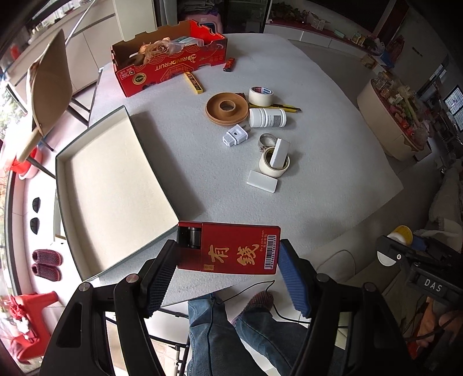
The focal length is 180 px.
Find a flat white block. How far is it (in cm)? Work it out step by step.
Pixel: (262, 181)
Edge pixels: (248, 176), (276, 186)
Apparent size = √((276 − 248)² + (186 − 176)²) = 30 px
True size ≈ 5.1 cm
Distance = focal length × true size ÷ apparent size = 180 × 5.1 ÷ 30 = 30.6 cm
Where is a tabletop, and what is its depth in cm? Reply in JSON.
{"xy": [304, 87], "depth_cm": 39.4}
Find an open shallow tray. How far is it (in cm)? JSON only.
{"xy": [116, 185], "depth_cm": 27.4}
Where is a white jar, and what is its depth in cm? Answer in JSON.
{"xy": [268, 118], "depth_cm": 30.2}
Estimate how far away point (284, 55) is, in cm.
45.0
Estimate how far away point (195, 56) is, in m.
0.339
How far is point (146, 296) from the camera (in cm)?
6.4
